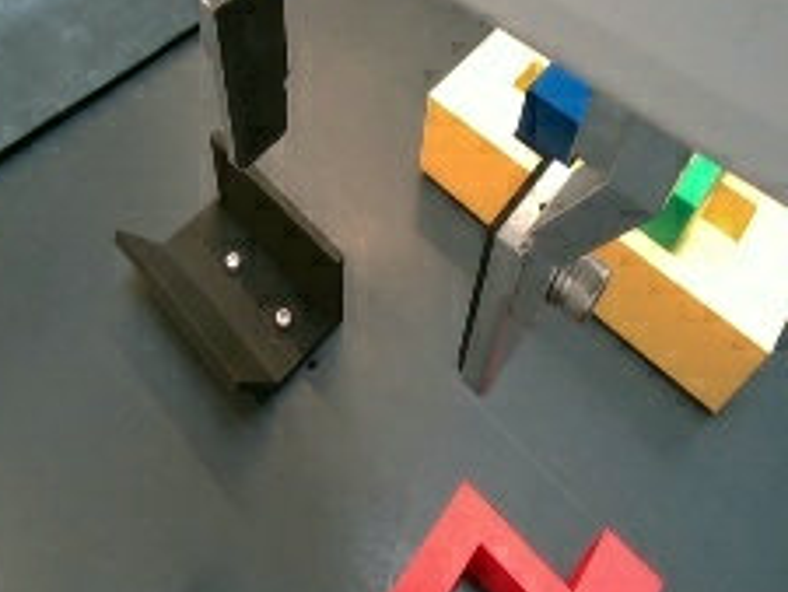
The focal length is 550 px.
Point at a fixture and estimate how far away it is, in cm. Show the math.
Location: (246, 285)
Edge pixels: (191, 221), (312, 352)
Apparent size = √((312 − 191)² + (352 − 221)²) = 178 px
Real size ≈ 11.9 cm
Distance = focal length × real size ÷ apparent size = 550 × 11.9 ÷ 178 = 36.8 cm
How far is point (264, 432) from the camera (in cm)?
32.5
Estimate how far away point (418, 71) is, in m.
0.470
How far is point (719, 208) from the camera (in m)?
0.346
